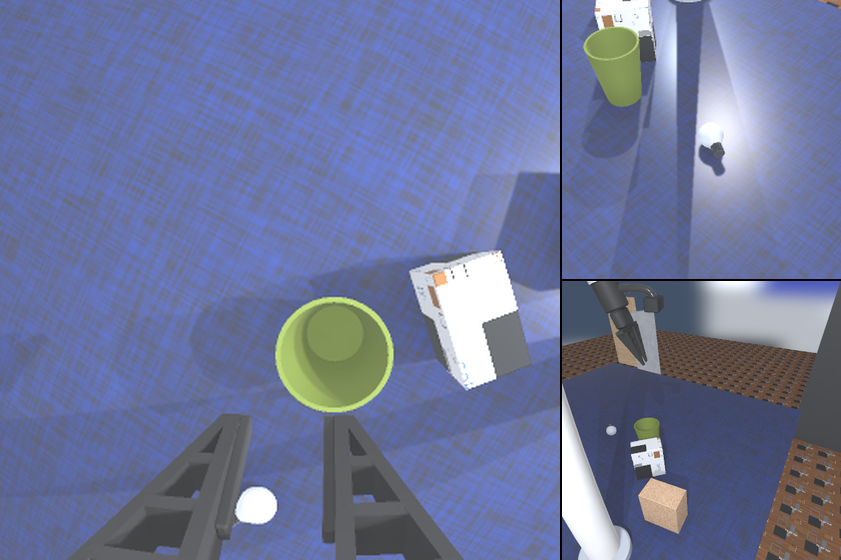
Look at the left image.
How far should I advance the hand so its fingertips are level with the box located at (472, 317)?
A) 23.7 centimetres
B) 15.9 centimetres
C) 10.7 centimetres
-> B
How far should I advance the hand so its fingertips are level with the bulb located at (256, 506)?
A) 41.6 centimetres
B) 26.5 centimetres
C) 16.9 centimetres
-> C
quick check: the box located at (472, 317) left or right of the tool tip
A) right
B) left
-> A
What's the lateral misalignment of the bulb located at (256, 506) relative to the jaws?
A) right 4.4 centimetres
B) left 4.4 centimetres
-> B
